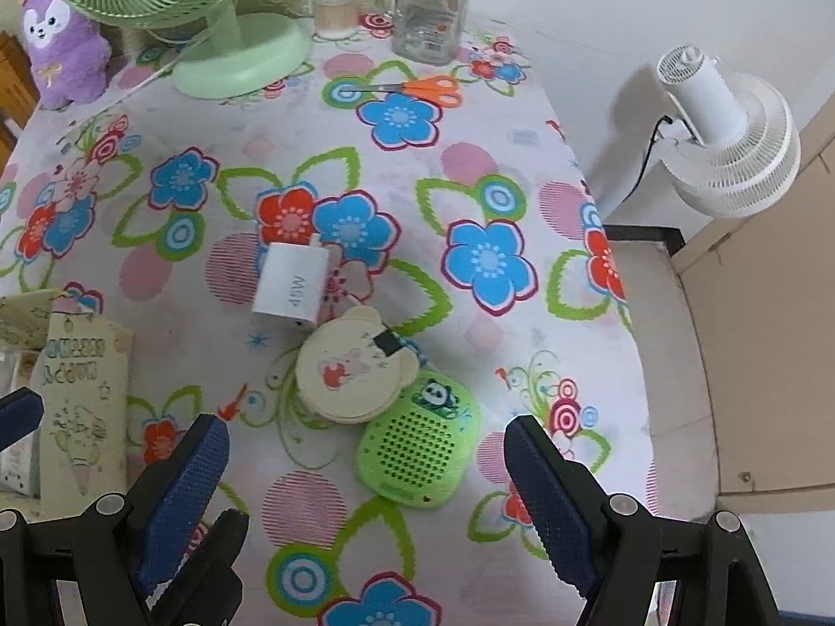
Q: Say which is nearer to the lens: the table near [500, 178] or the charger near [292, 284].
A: charger
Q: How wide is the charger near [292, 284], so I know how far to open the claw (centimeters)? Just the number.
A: 4.8
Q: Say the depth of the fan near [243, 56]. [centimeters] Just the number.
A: 38.3
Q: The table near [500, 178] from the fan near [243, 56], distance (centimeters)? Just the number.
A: 31.5
